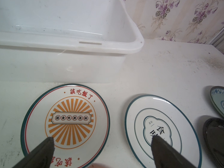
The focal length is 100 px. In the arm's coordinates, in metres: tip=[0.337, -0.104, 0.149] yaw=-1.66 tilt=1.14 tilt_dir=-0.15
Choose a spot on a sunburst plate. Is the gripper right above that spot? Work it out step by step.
Sunburst plate: at (71, 117)
Spot straight below the gripper: (94, 156)
Gap right in the picture ≈ -0.057 m
Gap up in the picture ≈ 0.071 m
Picture right, in the arm's axes = (cos(yaw), sin(yaw)) = (cos(-1.66), sin(-1.66)) = (-0.089, -0.996)
Picture up, in the arm's axes = (-sin(yaw), cos(yaw)) = (0.996, -0.089)
Move = gap right · picture right + gap up · picture up = -0.057 · (-0.089, -0.996) + 0.071 · (0.996, -0.089) = (0.076, 0.050) m
Goal = tip + move = (0.337, -0.104) + (0.076, 0.050) = (0.413, -0.054) m
Length of the move = √(0.076² + 0.050²) = 0.091 m
Lined up (within 0.02 m)? 0.091 ≥ 0.02, so no
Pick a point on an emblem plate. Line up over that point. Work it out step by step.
Emblem plate: at (163, 114)
Spot straight below the gripper: (94, 156)
Gap right in the picture ≈ 0.186 m
Gap up in the picture ≈ 0.090 m
Picture right, in the arm's axes = (cos(yaw), sin(yaw)) = (cos(-1.66), sin(-1.66)) = (-0.089, -0.996)
Picture up, in the arm's axes = (-sin(yaw), cos(yaw)) = (0.996, -0.089)
Move = gap right · picture right + gap up · picture up = 0.186 · (-0.089, -0.996) + 0.090 · (0.996, -0.089) = (0.073, -0.193) m
Goal = tip + move = (0.337, -0.104) + (0.073, -0.193) = (0.410, -0.297) m
Length of the move = √(0.073² + (-0.193)²) = 0.206 m
Lined up before the move (within 0.02 m)? 0.206 ≥ 0.02, so no
